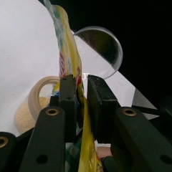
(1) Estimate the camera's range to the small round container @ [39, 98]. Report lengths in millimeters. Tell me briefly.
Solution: Relative to the camera, the small round container @ [39, 98] sits at a depth of 197 millimeters.
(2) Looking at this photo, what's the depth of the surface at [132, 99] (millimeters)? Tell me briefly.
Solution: The range from the camera to the surface at [132, 99] is 483 millimeters.
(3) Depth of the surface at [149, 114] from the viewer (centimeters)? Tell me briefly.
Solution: The surface at [149, 114] appears at a camera distance of 144.0 centimeters.
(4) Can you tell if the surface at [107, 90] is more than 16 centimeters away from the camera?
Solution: No.
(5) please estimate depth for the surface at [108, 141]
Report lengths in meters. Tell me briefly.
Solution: In this image, the depth of the surface at [108, 141] is roughly 0.088 meters.
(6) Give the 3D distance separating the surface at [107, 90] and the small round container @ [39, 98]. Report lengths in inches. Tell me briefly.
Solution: distance from the surface at [107, 90] to the small round container @ [39, 98] is roughly 5.1 inches
